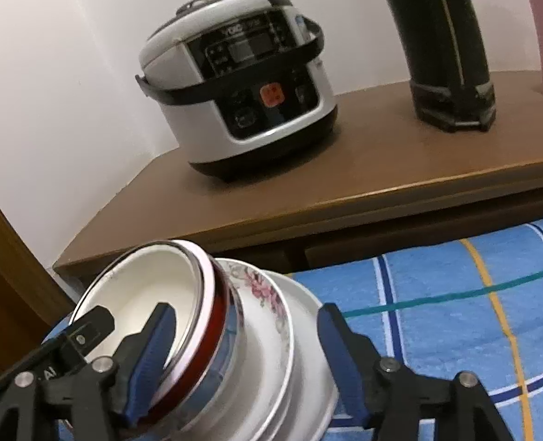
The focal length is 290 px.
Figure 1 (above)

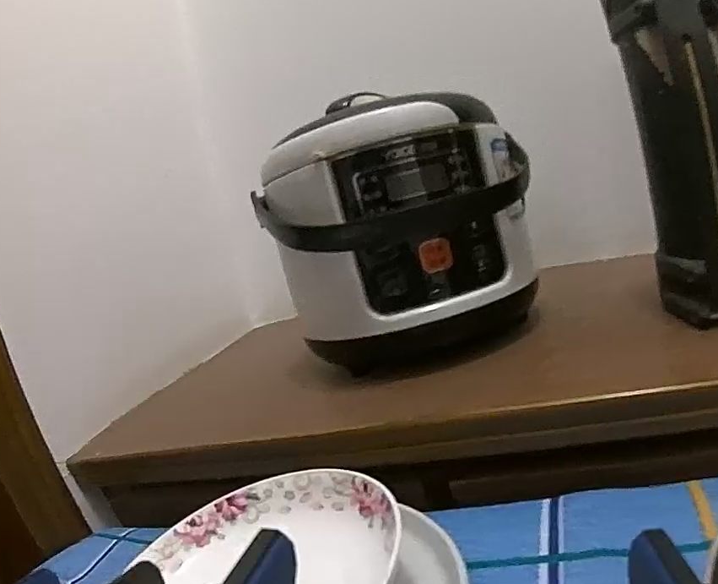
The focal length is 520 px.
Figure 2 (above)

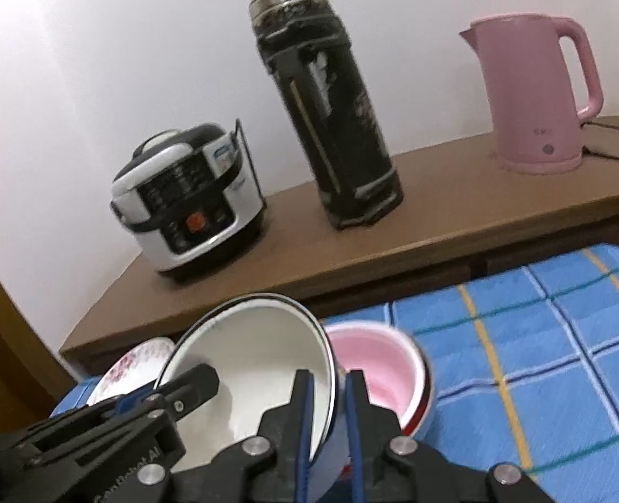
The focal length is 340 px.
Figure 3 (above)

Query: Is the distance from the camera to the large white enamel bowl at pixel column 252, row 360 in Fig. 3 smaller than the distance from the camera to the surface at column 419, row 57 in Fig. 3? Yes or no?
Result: yes
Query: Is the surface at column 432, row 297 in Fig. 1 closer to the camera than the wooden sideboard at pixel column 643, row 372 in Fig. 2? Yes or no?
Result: yes
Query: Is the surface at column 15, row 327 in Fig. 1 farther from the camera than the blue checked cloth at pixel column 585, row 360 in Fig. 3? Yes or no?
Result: yes
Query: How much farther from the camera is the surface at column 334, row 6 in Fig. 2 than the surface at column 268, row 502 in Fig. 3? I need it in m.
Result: 0.61
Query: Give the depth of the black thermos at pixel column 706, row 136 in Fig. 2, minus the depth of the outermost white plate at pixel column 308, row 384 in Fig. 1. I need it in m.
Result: 0.11
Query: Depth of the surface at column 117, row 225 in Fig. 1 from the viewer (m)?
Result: 0.37
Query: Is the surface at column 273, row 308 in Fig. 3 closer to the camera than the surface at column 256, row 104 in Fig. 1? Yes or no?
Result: yes
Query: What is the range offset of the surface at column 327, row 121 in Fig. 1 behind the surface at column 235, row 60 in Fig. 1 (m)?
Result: 0.07
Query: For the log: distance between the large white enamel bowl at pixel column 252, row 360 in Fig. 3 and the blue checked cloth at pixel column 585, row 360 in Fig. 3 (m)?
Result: 0.25
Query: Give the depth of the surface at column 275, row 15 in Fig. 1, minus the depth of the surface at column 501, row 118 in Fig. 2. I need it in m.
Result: -0.39
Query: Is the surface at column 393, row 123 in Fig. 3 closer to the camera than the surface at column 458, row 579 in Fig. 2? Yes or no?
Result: no
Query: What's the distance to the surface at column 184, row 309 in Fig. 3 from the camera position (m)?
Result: 0.43
